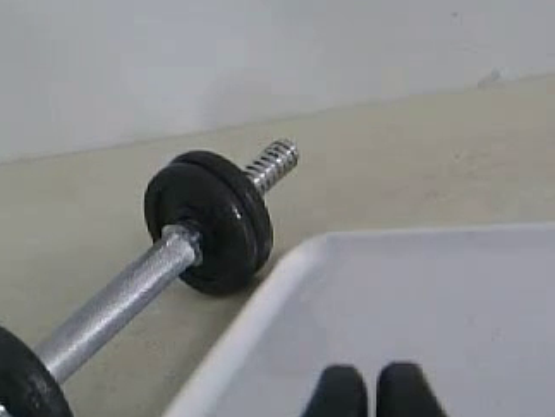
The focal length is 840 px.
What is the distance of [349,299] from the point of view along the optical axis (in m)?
0.503

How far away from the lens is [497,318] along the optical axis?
0.432 metres

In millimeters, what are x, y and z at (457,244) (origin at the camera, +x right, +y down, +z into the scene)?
(109, 22, 504)

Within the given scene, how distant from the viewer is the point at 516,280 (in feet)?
1.487

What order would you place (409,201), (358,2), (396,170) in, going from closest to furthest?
1. (409,201)
2. (396,170)
3. (358,2)

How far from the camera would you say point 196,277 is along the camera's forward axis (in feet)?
1.846

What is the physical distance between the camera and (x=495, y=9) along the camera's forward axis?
645 millimetres

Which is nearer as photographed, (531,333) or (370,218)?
(531,333)

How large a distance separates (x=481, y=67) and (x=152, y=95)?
334 mm

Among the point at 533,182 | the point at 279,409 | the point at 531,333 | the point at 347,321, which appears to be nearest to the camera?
the point at 531,333

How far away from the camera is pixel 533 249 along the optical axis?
47.0 cm

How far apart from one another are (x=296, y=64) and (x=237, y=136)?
3.82 inches

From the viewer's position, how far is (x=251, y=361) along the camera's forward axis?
0.491 meters

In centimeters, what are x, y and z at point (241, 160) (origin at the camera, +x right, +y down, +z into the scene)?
(-3.1, -4.3, 75.6)

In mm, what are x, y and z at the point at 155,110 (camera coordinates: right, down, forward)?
(-120, -97, 860)

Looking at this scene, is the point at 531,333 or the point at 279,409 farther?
the point at 279,409

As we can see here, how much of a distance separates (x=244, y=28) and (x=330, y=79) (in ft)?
0.288

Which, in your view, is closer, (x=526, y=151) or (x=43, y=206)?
(x=526, y=151)

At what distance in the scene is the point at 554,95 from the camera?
62.7cm

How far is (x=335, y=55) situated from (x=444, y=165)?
0.593 feet

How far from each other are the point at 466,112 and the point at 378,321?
0.829 ft

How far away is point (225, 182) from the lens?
0.524 metres

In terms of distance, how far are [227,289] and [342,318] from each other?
9.9cm
